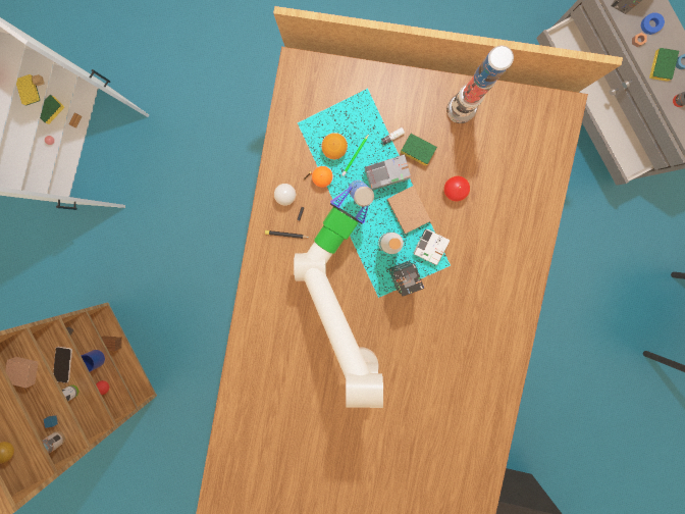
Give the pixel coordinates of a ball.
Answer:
(284, 194)

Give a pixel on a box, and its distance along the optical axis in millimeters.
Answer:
(406, 278), 1364 millimeters

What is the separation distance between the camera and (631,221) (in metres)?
2.39

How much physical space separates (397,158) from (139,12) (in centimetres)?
175.1

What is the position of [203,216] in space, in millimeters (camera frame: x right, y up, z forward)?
(-692, 202, 2418)

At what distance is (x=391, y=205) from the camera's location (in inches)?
59.45

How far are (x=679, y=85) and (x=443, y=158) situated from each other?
3.299 ft

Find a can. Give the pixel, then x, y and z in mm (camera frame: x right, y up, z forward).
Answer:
[361,193], at (48, 167, 1308)

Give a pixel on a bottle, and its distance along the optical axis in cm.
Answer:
(390,243), 131.0 cm

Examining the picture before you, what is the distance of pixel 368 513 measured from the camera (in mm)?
1576

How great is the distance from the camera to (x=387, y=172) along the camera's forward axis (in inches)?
57.59

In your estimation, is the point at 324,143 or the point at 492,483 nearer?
the point at 324,143

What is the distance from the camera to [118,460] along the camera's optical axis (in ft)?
8.12

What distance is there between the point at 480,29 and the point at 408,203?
1.31m

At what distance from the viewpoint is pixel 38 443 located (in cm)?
158.6

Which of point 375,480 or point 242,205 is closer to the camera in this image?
point 375,480

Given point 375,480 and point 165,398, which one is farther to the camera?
point 165,398

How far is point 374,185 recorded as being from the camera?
1465 millimetres

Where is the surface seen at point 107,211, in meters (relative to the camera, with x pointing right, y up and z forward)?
(-1.191, 0.232, 2.424)

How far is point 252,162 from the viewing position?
2.40 metres

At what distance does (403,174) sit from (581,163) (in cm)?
131.3
